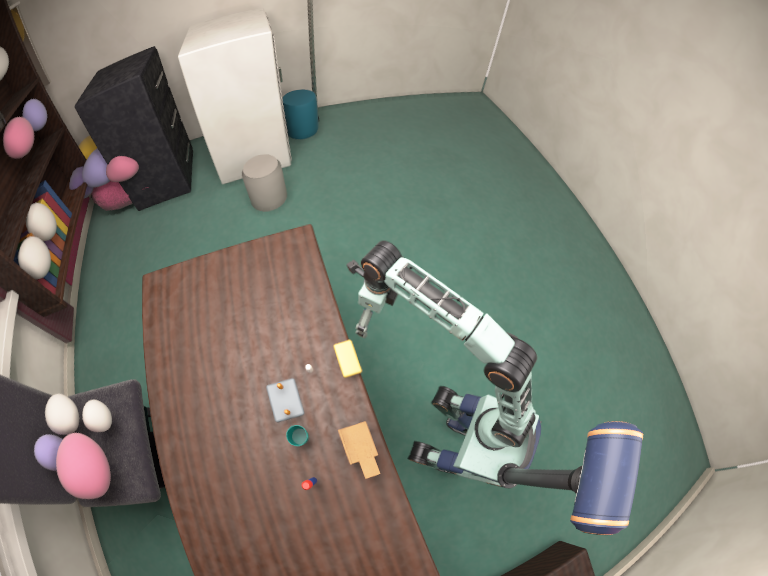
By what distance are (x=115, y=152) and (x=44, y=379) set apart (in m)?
1.69

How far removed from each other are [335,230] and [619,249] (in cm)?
243.8

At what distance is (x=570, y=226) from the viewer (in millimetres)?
2604

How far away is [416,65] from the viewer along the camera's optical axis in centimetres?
299.5

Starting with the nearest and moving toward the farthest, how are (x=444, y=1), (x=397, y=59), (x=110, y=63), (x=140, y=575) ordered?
(x=140, y=575), (x=110, y=63), (x=444, y=1), (x=397, y=59)

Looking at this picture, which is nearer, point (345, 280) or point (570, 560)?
point (570, 560)

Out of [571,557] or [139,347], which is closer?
[571,557]

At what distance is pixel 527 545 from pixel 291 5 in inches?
167.88

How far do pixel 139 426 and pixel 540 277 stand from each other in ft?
8.74

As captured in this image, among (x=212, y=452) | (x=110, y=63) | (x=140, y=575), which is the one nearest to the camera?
(x=212, y=452)

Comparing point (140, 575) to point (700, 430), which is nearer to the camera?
point (140, 575)

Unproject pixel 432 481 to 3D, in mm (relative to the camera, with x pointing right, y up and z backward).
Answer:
(270, -1078, -1644)

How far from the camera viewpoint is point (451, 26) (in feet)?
8.67

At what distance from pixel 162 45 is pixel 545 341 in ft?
12.47

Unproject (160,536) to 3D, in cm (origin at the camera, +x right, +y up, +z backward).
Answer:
(-133.8, -148.7, -129.6)

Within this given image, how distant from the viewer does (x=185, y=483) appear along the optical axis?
36.17 inches

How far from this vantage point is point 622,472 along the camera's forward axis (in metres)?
0.41

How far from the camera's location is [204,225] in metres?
2.32

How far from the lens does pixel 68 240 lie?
5.159 feet

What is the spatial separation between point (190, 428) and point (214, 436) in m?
0.10

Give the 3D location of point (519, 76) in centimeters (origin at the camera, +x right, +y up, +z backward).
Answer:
(143.8, 224.4, -286.9)

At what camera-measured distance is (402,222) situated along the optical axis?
8.032ft

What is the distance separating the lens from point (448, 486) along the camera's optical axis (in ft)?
5.36
